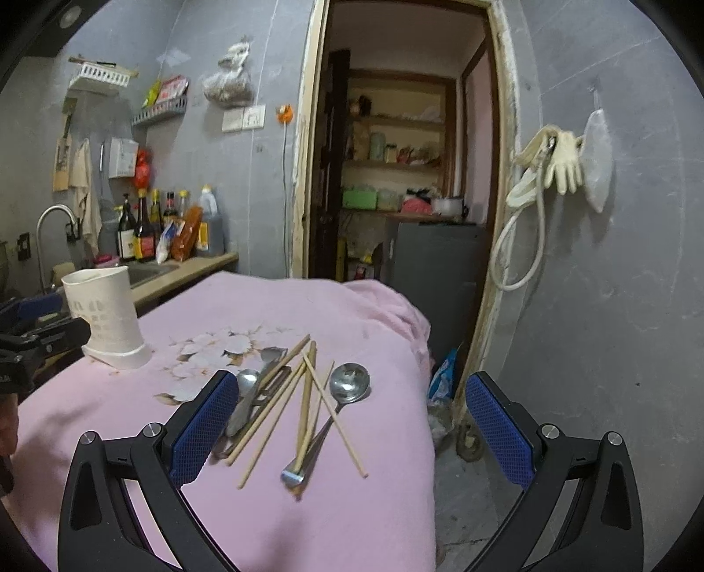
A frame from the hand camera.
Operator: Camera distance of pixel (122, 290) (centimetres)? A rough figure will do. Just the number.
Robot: 25
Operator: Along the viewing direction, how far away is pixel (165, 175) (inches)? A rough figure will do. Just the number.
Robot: 34
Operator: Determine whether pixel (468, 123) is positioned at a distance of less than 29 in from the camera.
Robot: no
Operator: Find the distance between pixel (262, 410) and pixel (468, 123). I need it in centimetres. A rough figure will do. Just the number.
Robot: 204
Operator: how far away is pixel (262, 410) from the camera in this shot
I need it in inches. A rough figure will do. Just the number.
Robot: 10
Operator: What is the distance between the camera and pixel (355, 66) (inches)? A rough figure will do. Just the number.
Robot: 63
